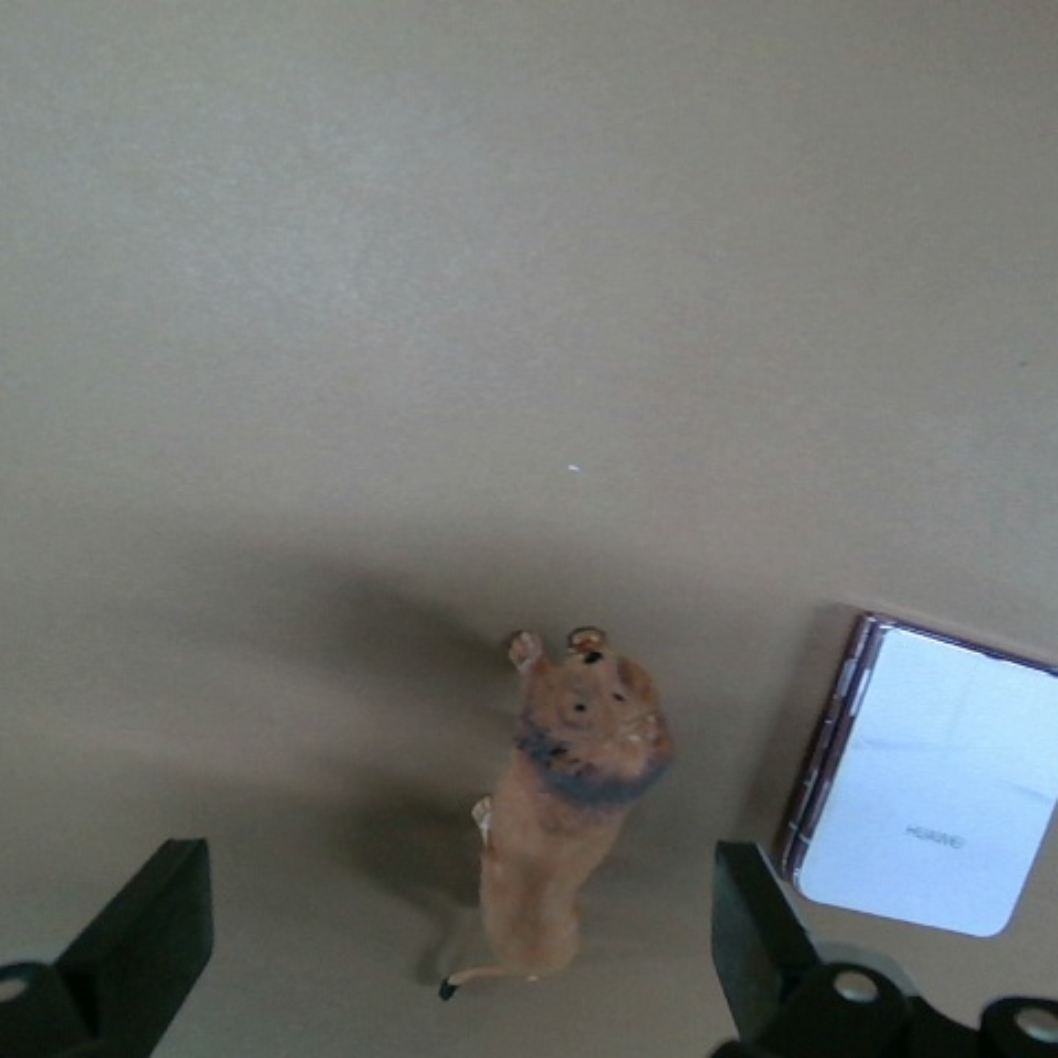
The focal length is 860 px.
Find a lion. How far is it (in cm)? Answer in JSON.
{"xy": [591, 748], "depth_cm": 17.5}
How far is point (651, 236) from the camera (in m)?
0.23
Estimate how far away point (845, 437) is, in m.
0.24
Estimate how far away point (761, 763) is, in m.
0.26
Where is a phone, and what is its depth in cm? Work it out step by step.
Pixel: (948, 737)
Edge pixels: (888, 918), (978, 646)
Apparent size = √((978 - 888)² + (918 - 646)²) = 287 px
Physical size ≈ 8.9 cm
Depth = focal length · physical size / apparent size = 860 · 8.9 / 287 = 26.7 cm
